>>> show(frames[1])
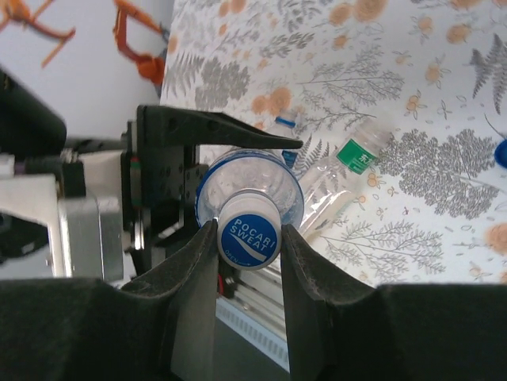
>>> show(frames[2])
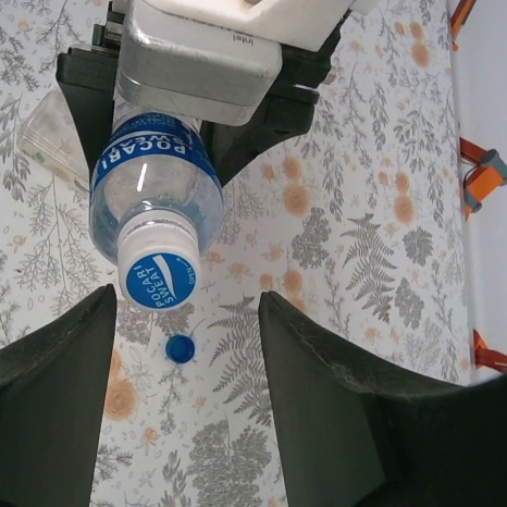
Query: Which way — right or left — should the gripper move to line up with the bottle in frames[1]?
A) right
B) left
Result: A
